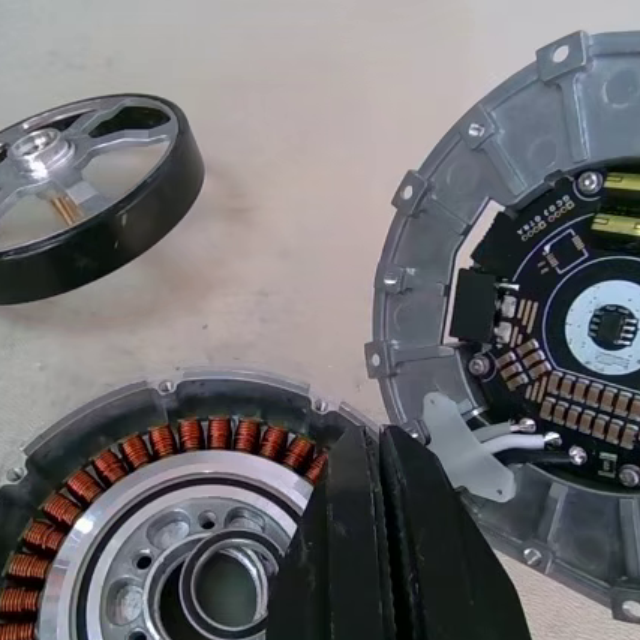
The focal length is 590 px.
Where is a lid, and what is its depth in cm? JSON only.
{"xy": [616, 322], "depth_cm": 9.6}
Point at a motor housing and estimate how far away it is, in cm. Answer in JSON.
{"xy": [129, 561], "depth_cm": 11.3}
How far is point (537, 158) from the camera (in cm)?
9.9
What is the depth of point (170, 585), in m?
0.11
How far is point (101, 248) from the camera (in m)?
0.14
